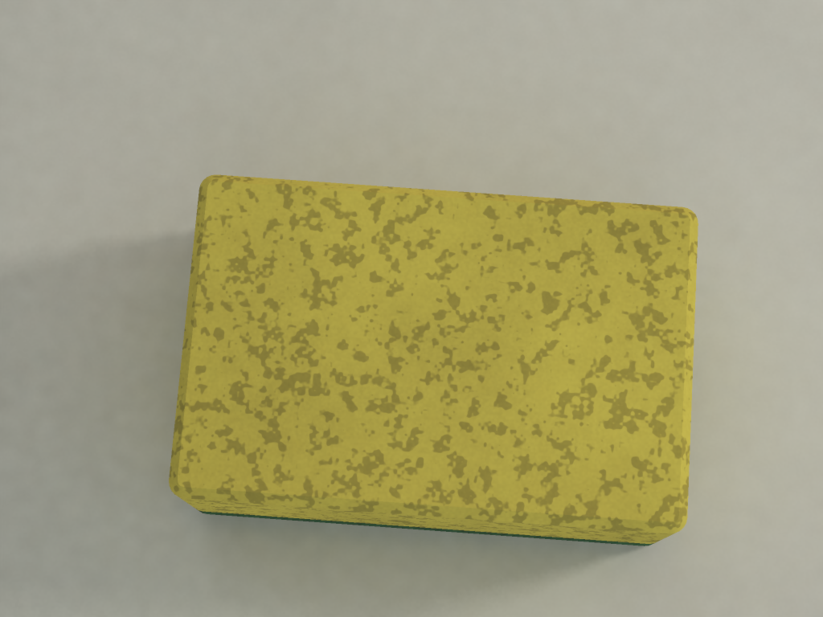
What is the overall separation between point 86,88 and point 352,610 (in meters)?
0.14

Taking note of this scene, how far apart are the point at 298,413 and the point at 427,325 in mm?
31

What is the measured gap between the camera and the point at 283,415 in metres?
0.33

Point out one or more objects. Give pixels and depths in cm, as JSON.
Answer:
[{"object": "sponge", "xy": [438, 361], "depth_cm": 32.7}]

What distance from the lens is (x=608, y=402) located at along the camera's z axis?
326mm

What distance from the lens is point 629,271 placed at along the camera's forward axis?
33.1 cm

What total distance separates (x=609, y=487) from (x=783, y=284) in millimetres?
79

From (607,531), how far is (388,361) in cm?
5.6

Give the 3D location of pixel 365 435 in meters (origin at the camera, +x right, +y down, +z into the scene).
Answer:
(-0.009, 0.025, 0.324)

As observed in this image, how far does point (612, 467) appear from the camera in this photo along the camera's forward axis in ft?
1.06

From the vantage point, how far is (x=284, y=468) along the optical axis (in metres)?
0.32

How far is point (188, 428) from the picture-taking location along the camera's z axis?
0.33 m

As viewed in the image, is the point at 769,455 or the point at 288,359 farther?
the point at 769,455

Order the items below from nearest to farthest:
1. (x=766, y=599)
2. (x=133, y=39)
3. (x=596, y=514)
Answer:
(x=596, y=514), (x=766, y=599), (x=133, y=39)

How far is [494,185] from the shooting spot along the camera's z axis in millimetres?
377

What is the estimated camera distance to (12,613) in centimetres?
35.6

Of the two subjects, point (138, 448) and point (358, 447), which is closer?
point (358, 447)

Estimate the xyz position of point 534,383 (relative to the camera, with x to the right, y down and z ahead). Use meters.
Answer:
(0.025, 0.015, 0.326)
